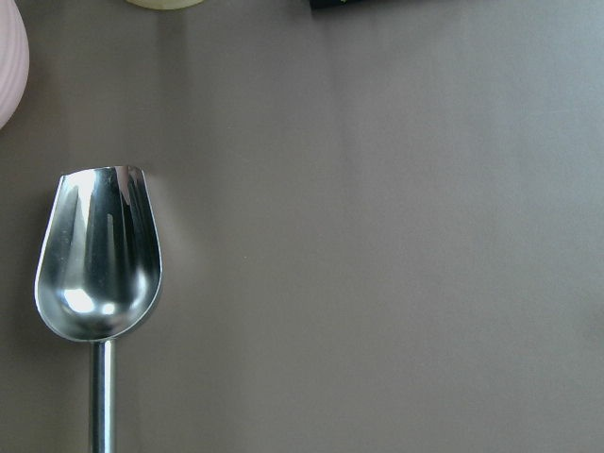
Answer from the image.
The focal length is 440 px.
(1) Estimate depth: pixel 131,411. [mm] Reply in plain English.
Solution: Measured from the camera, pixel 131,411 is 364 mm away.
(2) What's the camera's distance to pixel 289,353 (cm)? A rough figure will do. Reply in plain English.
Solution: The depth of pixel 289,353 is 37 cm.
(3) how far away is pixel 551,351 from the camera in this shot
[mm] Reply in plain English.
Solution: The camera sees pixel 551,351 at a depth of 369 mm.
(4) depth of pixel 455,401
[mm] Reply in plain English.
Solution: Along the camera's viewing axis, pixel 455,401 is 365 mm out.
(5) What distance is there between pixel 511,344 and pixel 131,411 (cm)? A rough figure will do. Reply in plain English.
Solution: Pixel 511,344 and pixel 131,411 sit about 32 cm from each other.
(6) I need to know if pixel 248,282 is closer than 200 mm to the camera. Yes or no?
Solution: No
